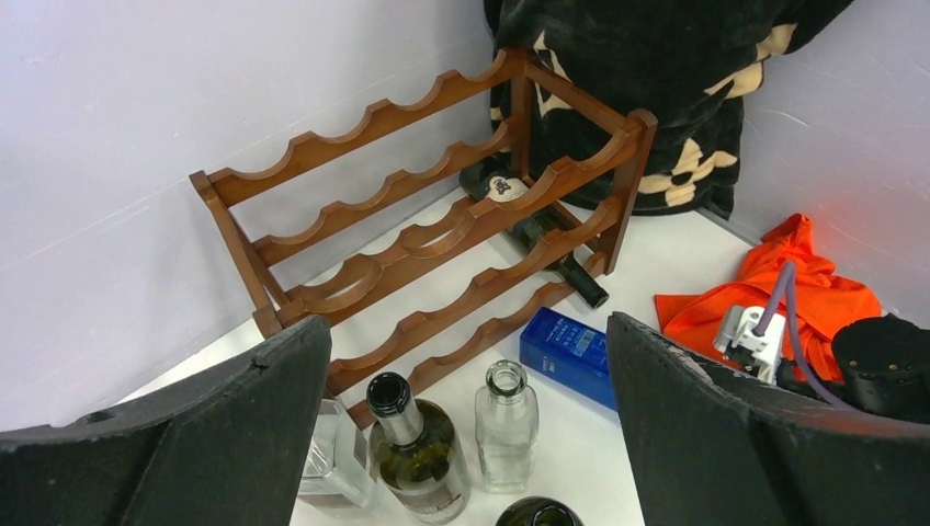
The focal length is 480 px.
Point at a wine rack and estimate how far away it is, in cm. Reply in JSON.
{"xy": [373, 274], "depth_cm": 41.3}
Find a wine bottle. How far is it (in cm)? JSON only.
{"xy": [415, 444], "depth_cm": 36.0}
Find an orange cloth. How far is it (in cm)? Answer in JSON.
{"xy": [838, 300], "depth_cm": 59.3}
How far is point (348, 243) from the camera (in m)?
0.74
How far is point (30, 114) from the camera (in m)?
0.41
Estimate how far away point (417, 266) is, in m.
0.43
